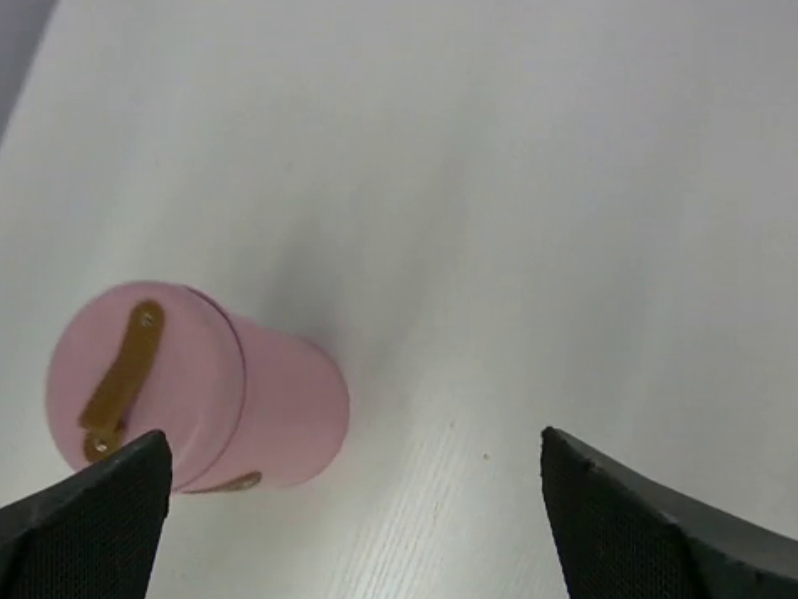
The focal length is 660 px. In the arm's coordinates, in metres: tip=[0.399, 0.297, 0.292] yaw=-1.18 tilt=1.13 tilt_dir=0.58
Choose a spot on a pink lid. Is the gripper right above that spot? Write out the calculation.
Pink lid: at (189, 399)
Spot straight below the gripper: (518, 486)
Gap right in the picture: about -0.127 m
Gap up in the picture: about 0.037 m
Picture right, in the arm's axes = (cos(yaw), sin(yaw)) = (cos(-1.18), sin(-1.18)) = (0.381, -0.925)
Picture up, in the arm's axes = (-sin(yaw), cos(yaw)) = (0.925, 0.381)
Move = gap right * picture right + gap up * picture up = -0.127 * (0.381, -0.925) + 0.037 * (0.925, 0.381) = (-0.014, 0.132) m
New position = tip + move = (0.399, 0.297) + (-0.014, 0.132) = (0.385, 0.429) m
Length of the move = sqrt((-0.014)^2 + 0.132^2) = 0.133 m
Lined up (within 0.02 m)? 0.133 >= 0.02, so no
